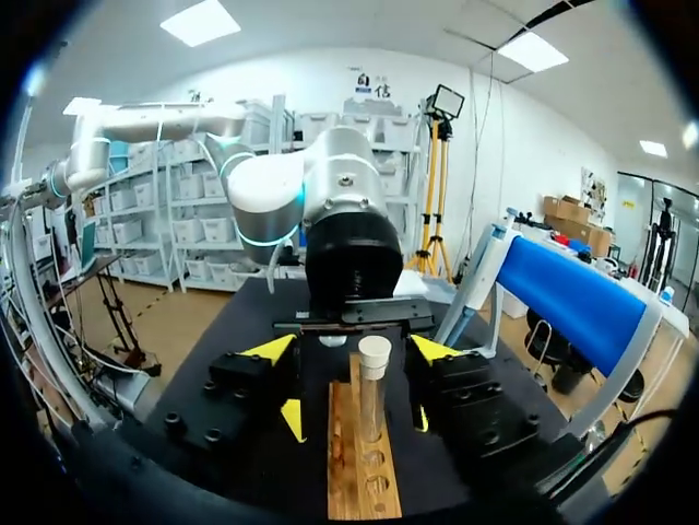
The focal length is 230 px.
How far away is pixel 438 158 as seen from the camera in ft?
6.910

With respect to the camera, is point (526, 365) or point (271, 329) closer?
point (271, 329)

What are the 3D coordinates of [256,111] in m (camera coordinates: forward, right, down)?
(1.533, -0.824, -1.214)

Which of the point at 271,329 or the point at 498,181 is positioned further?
the point at 498,181

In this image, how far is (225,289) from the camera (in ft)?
6.433

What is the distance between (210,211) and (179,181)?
1.800ft

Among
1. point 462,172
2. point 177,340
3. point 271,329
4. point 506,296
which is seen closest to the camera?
point 271,329

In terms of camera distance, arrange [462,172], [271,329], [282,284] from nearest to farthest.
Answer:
[271,329], [282,284], [462,172]

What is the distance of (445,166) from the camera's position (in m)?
1.857

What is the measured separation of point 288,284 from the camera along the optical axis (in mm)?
708

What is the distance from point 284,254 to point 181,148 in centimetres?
228.1

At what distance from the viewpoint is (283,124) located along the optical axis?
1.585 m

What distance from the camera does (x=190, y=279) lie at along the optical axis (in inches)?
79.61

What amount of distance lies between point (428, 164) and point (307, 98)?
1.414 metres

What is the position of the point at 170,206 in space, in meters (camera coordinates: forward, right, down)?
(1.688, -1.790, -0.482)

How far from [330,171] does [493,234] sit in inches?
8.60

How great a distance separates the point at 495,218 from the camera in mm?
2431

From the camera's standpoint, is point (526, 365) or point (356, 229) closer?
point (356, 229)

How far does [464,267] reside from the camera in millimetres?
2509

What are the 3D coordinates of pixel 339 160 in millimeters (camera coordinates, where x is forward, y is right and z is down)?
(256, -18, -113)

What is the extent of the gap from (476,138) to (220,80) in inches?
120.69

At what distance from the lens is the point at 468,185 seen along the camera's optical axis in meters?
2.293

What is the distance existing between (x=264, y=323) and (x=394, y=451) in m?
0.402
